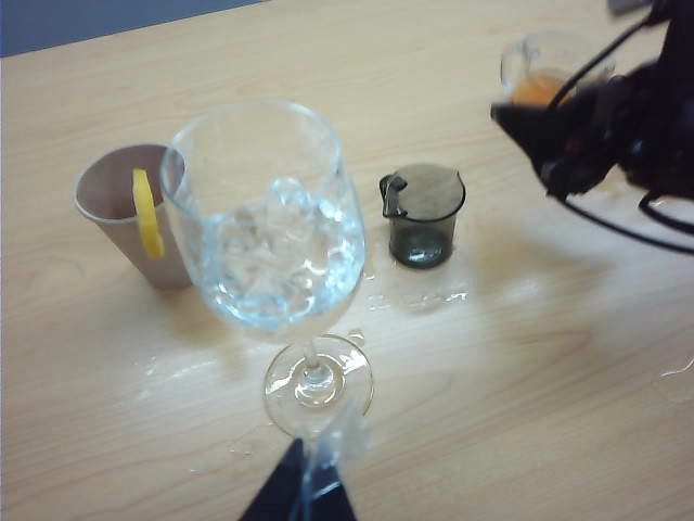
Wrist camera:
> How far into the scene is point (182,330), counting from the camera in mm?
365 millimeters.
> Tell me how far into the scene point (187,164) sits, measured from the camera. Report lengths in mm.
186 millimeters.
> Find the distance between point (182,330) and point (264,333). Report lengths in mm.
185 millimeters.
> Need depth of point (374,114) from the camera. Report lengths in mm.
505 millimeters.
